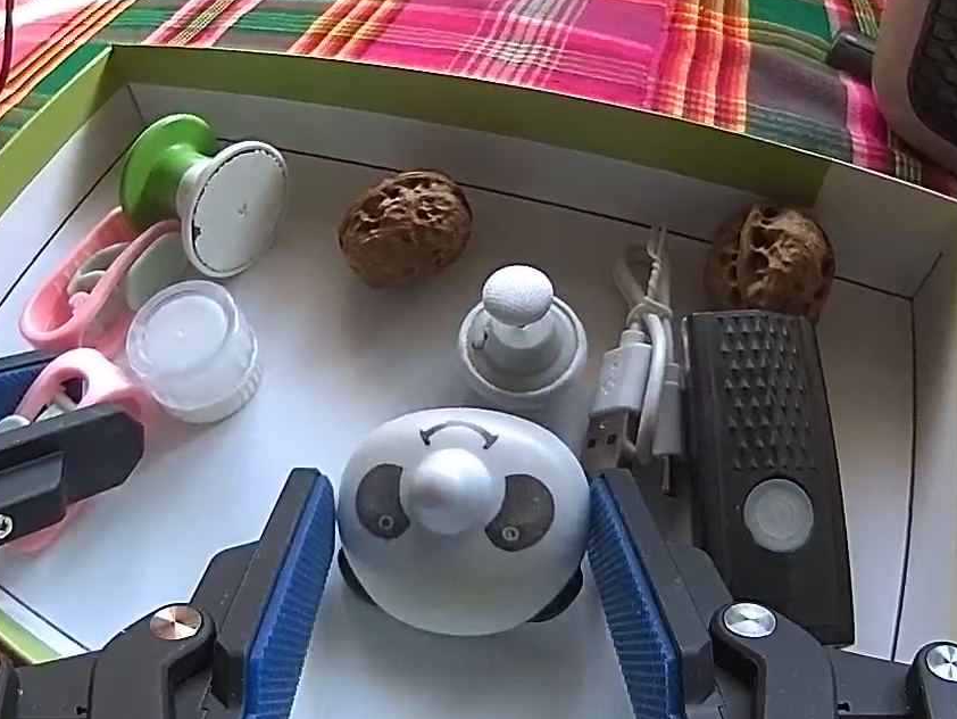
Q1. If the camera were pointing due south, would the white knob @ [449, 490] be east or west of the black remote @ [758, 419]?
A1. east

Q2. Pick the item nearer the photo's left edge: the black remote @ [758, 419] or the white knob @ [449, 490]?
A2. the white knob

